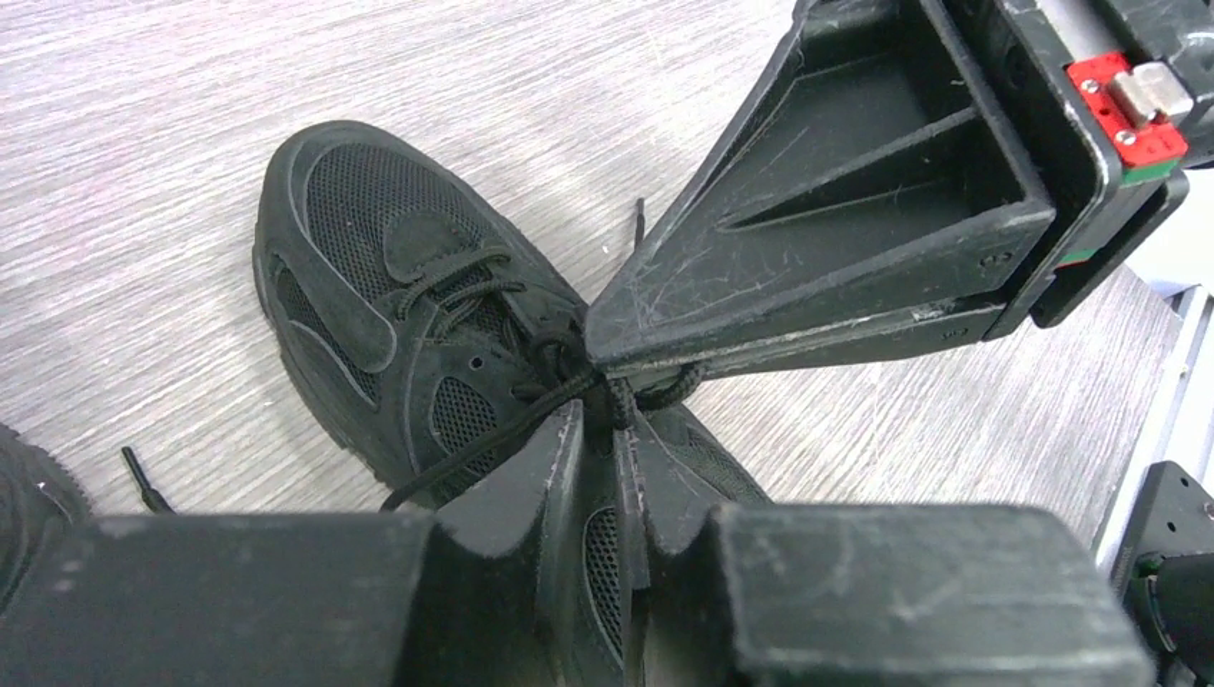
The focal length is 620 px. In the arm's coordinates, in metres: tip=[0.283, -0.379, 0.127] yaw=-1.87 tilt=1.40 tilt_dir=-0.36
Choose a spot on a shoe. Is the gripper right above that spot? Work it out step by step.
Shoe: pixel (411, 292)
Going straight down, the gripper lands at: (593, 421)
Offset right in the image ~ -0.048 m
Offset up in the image ~ 0.050 m
Image right, in the arm's axes = (cos(yaw), sin(yaw)) = (cos(-1.87), sin(-1.87)) = (-0.295, -0.956)
Image up, in the arm's axes = (-sin(yaw), cos(yaw)) = (0.956, -0.295)
Move = offset right * image right + offset up * image up = -0.048 * (-0.295, -0.956) + 0.050 * (0.956, -0.295) = (0.062, 0.031) m
New position = tip + move = (0.283, -0.379) + (0.062, 0.031) = (0.345, -0.348) m
Distance to move = sqrt(0.062**2 + 0.031**2) = 0.069 m
Lined up (within 0.02 m)? 0.069 >= 0.02, so no
